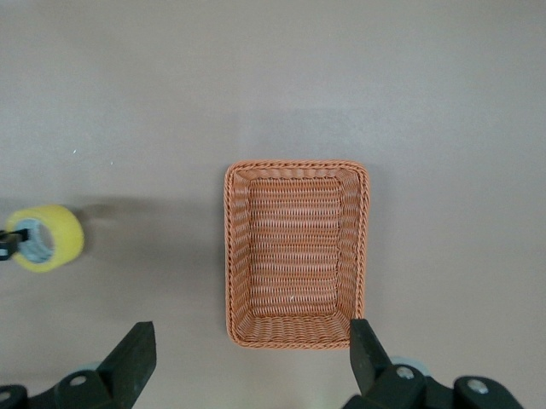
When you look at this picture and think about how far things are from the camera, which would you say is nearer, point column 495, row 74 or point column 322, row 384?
Point column 495, row 74 is in front.

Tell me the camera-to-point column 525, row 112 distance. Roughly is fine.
Around 58cm.

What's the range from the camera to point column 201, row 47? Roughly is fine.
58cm or so.

